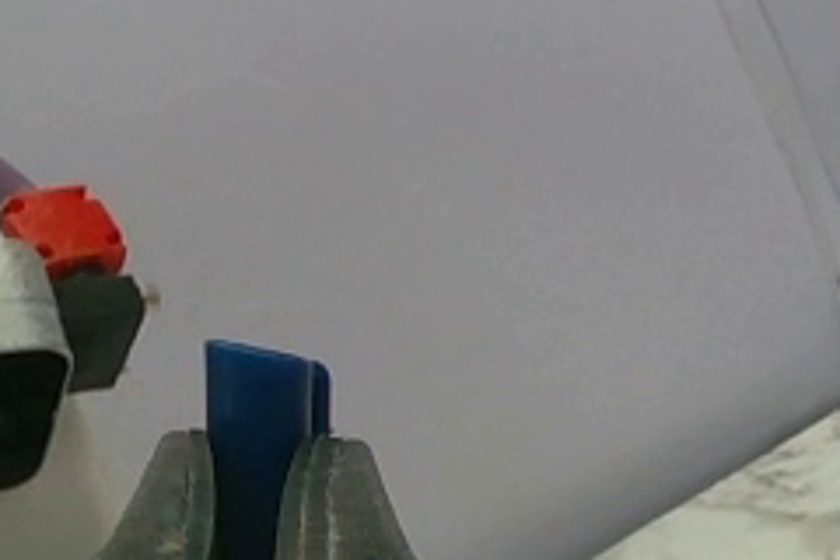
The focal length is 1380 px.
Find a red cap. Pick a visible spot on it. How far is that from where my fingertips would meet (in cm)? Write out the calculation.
Where the fingertips would meet: at (268, 459), depth ≈ 14.9 cm
Red cap: at (64, 222), depth ≈ 23.3 cm
Forward = object depth - fingertip depth = 23.3 - 14.9 = 8.4 cm
Right of the fingertips ≈ -3.8 cm
Down from the fingertips ≈ -3.0 cm
Straight-line distance = √(forward² + right² + down²) = √(8.4² + (-3.8)² + (-3.0)²) = 9.7 cm
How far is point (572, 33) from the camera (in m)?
0.852
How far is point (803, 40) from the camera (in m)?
0.851
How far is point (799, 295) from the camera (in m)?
0.926
